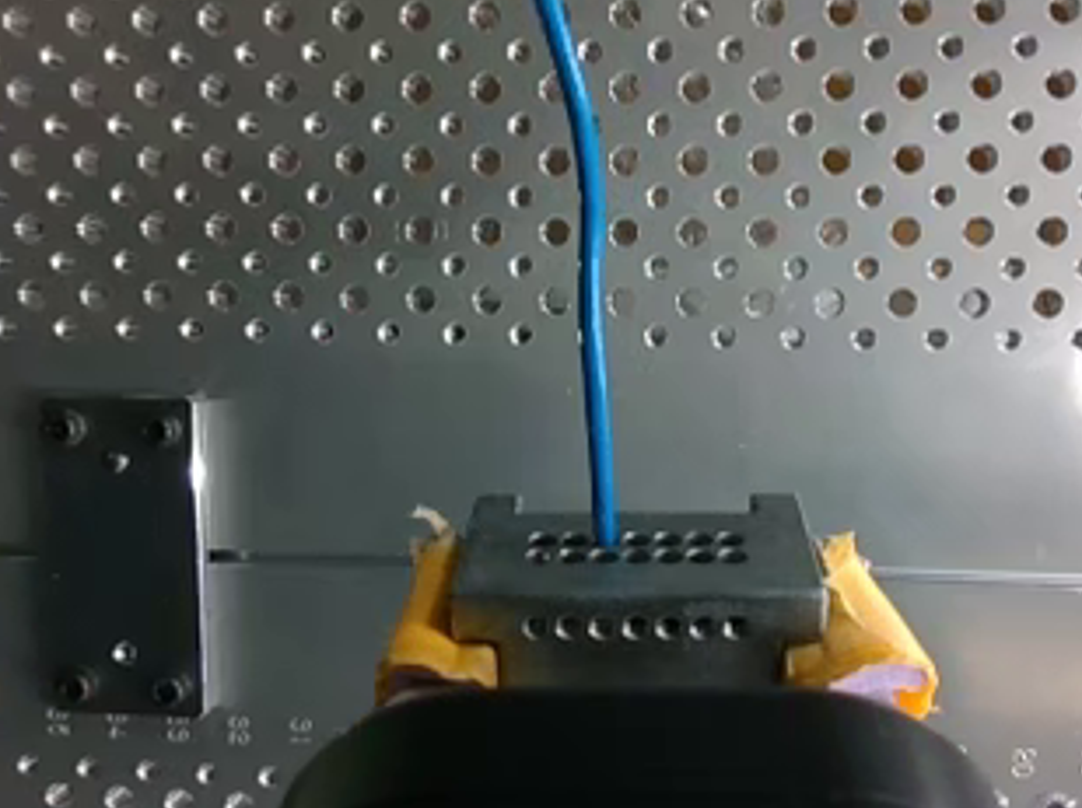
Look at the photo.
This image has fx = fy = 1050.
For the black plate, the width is 0.052 metres.
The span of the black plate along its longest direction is 0.098 metres.
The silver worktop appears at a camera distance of 0.297 metres.
